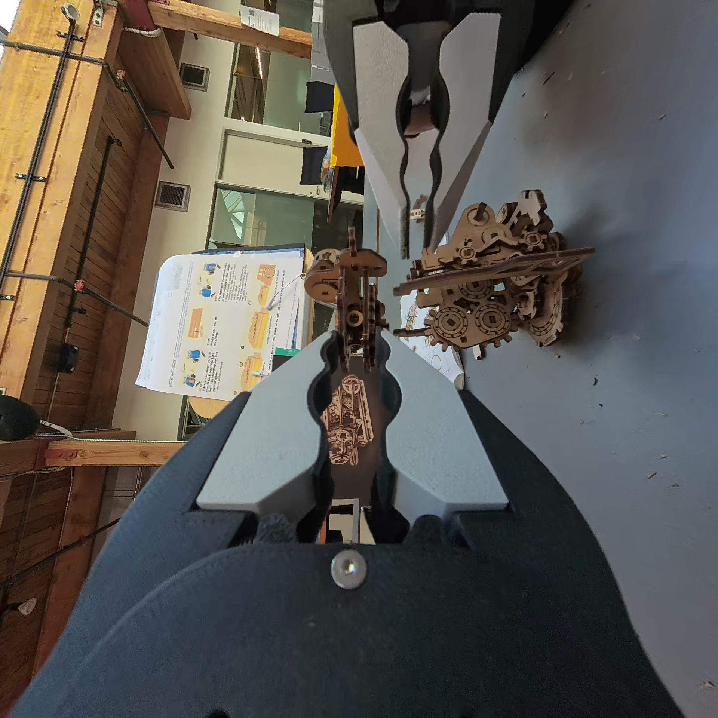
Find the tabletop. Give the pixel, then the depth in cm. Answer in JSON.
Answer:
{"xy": [622, 388], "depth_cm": 12.4}

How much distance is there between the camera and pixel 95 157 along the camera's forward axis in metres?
3.480

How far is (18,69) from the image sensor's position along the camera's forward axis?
2.981 metres

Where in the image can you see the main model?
(501, 287)

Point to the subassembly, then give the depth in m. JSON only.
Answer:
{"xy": [351, 301], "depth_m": 0.155}

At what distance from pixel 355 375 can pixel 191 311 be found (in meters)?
0.387

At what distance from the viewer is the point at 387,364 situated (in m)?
0.108

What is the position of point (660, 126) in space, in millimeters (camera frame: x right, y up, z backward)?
(117, 90, -116)

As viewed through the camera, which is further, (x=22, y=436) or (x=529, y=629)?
(x=22, y=436)

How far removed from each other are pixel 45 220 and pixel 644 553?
13.840ft

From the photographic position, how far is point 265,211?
184.63 inches

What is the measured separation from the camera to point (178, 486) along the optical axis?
0.067m

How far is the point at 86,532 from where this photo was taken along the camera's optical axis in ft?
11.362

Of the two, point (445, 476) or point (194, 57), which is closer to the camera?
point (445, 476)

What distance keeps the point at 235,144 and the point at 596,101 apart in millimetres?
6034

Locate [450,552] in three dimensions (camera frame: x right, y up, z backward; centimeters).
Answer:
(1.6, -3.4, -5.2)

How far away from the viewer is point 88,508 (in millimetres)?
3487

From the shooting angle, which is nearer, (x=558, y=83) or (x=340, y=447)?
(x=558, y=83)

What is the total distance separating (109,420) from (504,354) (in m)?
4.802

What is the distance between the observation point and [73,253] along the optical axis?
328.0 cm
